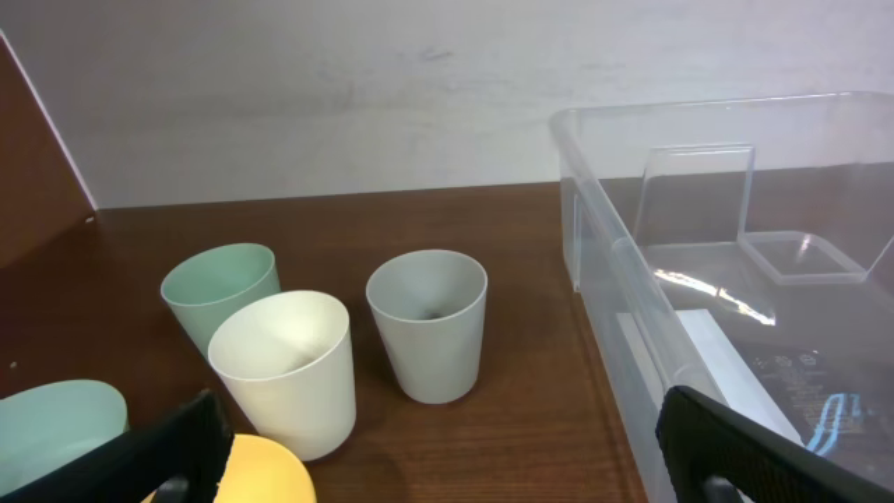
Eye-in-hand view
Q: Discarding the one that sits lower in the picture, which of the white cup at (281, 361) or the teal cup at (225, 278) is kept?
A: the teal cup
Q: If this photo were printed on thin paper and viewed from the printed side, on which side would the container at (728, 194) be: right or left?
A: right
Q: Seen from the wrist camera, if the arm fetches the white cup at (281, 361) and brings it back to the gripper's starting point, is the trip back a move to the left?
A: no
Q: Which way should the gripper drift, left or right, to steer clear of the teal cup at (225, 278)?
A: right
